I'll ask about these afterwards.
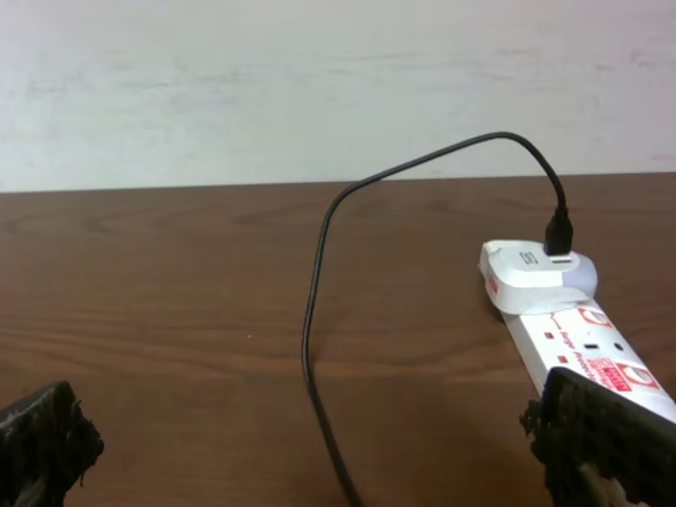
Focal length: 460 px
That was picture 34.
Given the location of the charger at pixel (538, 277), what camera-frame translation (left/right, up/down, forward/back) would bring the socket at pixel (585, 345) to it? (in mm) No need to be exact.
left 10mm, then up 41mm, then forward 38mm
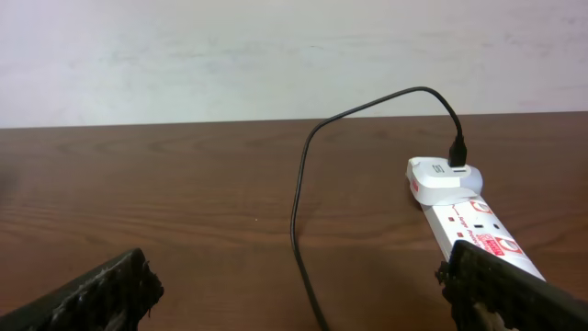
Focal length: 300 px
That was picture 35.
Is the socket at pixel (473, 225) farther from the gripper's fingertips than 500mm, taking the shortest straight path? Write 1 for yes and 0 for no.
0
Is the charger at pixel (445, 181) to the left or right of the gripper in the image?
right
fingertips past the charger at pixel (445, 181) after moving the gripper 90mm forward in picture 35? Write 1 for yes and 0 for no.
0
